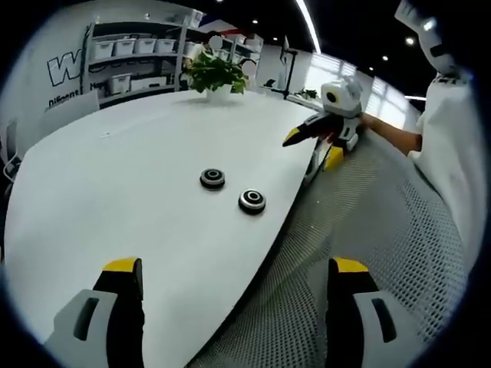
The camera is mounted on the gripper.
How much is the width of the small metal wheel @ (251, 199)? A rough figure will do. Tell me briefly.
Approximately 4 cm.
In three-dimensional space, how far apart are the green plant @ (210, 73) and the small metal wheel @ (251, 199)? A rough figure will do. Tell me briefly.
roughly 80 cm
